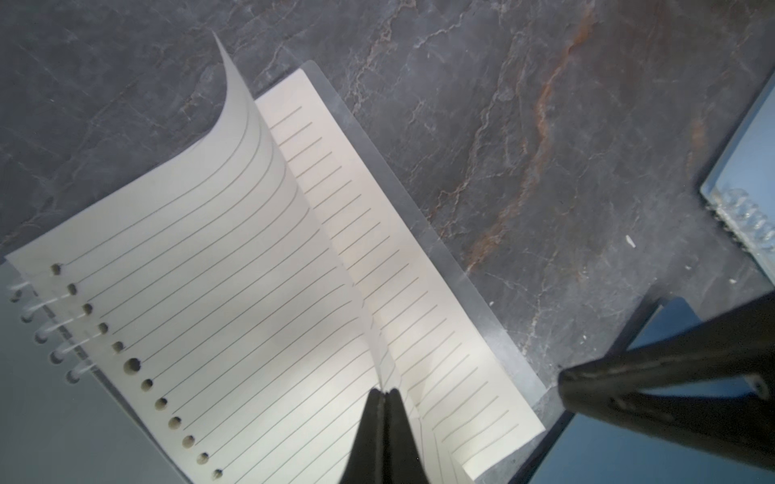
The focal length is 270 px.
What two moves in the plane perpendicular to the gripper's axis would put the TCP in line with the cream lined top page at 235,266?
Left: 7.0 cm, up: 2.2 cm.
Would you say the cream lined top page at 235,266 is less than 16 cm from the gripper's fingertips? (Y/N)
Y.
